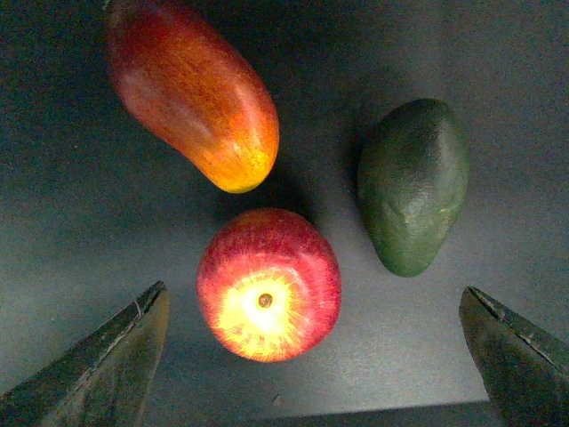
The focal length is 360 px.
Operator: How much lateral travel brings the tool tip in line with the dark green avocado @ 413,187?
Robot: right 5.5 cm
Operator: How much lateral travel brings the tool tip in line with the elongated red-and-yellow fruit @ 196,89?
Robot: left 5.1 cm
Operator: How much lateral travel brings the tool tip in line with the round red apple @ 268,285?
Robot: left 1.5 cm
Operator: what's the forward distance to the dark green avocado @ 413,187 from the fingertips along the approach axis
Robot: 8.0 cm
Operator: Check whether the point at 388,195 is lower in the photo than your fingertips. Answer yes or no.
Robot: no
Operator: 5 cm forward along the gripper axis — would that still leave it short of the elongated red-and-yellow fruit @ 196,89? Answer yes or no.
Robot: yes
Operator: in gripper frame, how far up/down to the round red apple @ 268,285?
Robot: down 4.0 cm
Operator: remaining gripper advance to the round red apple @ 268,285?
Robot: 5.1 cm
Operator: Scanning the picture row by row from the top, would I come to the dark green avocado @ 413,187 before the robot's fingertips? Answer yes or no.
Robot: yes
